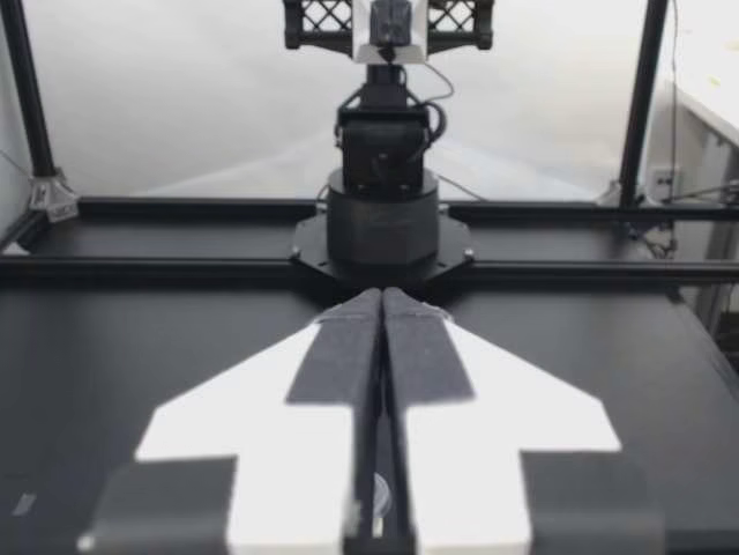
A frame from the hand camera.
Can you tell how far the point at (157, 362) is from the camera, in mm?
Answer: 662 mm
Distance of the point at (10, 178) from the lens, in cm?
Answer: 88.9 cm
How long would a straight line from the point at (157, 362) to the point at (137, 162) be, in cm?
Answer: 45.9 cm
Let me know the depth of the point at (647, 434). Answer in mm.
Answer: 578 mm
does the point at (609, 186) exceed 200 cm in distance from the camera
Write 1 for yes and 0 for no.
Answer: 0
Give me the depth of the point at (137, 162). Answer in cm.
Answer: 102.9 cm
